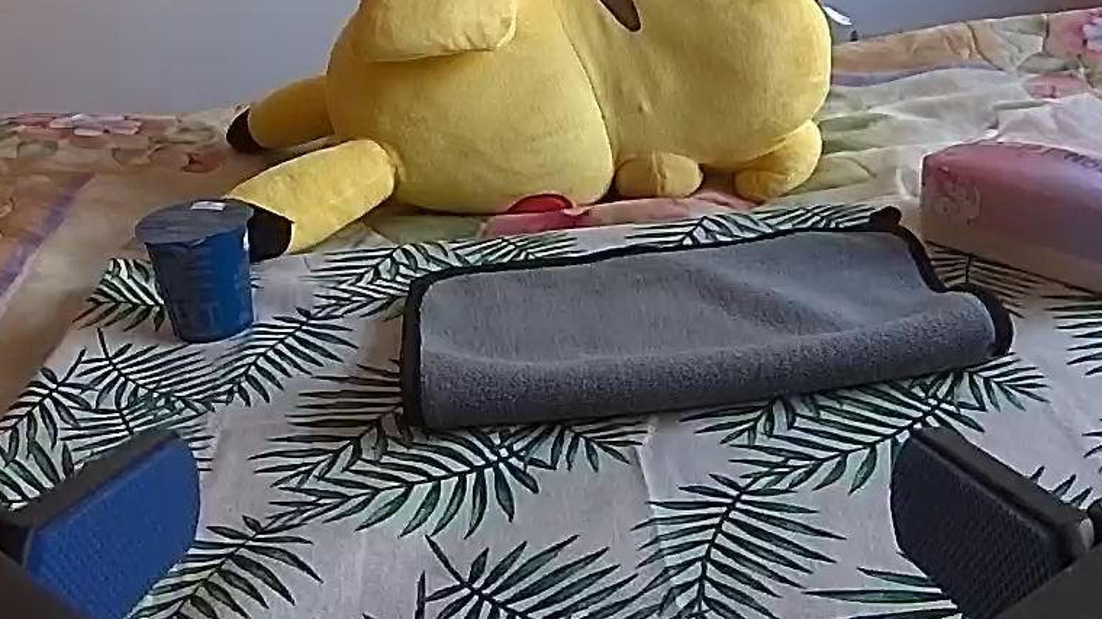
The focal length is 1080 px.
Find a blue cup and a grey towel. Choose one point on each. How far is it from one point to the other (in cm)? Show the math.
Blue cup: pixel (199, 247), depth ≈ 56.6 cm
Grey towel: pixel (796, 312), depth ≈ 54.4 cm
Difference in the image plane ≈ 31.9 cm
Depth difference = 56.6 - 54.4 = 2.2 cm
Total distance = sqrt(difference in the image plane^2 + depth difference^2) = sqrt(31.9^2 + 2.2^2) = 32.0 cm
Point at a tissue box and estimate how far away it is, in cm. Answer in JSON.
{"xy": [1062, 213], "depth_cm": 56.4}
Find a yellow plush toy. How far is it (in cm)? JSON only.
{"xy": [514, 57], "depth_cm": 76.4}
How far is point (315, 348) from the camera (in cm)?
57.3
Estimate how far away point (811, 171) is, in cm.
83.6
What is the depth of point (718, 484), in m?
0.430
